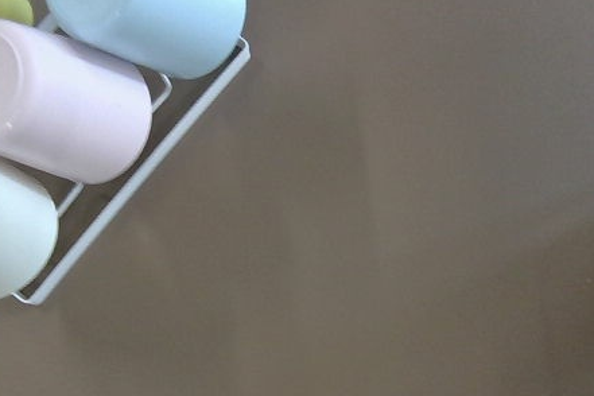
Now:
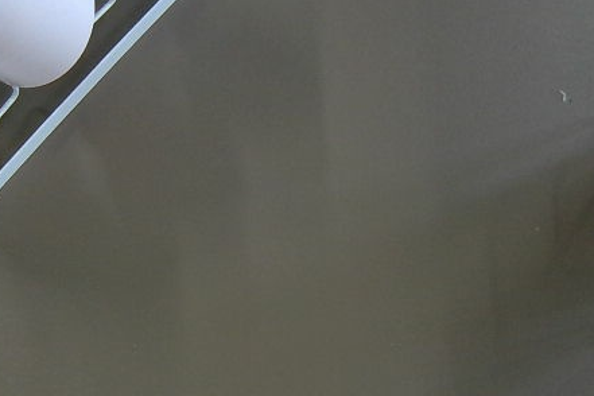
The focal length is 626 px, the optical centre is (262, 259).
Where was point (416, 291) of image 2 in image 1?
[472, 351]
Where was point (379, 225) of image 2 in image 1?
[429, 287]
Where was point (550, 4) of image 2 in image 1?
[586, 60]
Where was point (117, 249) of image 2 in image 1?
[179, 323]
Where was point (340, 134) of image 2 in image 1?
[385, 200]
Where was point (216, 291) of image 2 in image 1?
[273, 359]
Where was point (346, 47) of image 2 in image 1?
[387, 117]
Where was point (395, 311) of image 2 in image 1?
[451, 372]
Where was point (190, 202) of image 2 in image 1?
[245, 274]
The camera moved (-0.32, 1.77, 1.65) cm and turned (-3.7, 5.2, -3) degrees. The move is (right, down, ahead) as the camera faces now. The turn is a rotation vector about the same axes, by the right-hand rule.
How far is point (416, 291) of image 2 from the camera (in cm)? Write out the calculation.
Match in image 1: (472, 351)
Lens distortion: small
Corrected for the turn = (472, 351) rotated by (3.7, -5.2, 3) degrees = (405, 317)
Parallax in y = 317 - 291 = 26 px
Pixels from centre = 317 - 259 = 58 px
Depth = (focal length * move down - pixels from centre * move ahead) / parallax = (626 * 1.77 - 58 * 1.65) / 26 = (1108.02 - 95.7) / 26 = 1012.32 / 26 = 38.9 cm
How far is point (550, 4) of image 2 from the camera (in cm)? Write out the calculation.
Match in image 1: (586, 60)
Lens distortion: small
Corrected for the turn = (586, 60) rotated by (3.7, -5.2, 3) degrees = (534, 40)
Parallax in y = 40 - 4 = 36 px
Pixels from centre = 40 - 259 = -219 px
Depth = (focal length * move down - pixels from centre * move ahead) / parallax = (626 * 1.77 - (-219) * 1.65) / 36 = (1108.02 - (-361.35)) / 36 = 1469.37 / 36 = 40.8 cm
